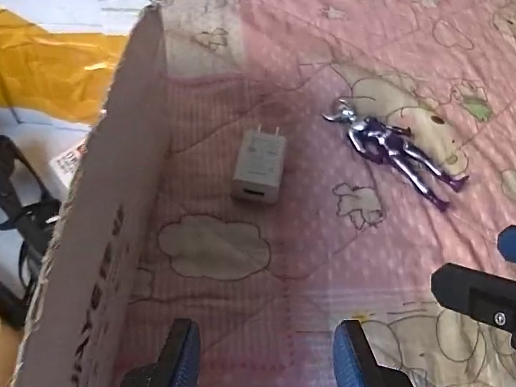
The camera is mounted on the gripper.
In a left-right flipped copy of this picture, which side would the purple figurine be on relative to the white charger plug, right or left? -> left
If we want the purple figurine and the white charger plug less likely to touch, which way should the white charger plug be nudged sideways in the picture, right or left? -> left
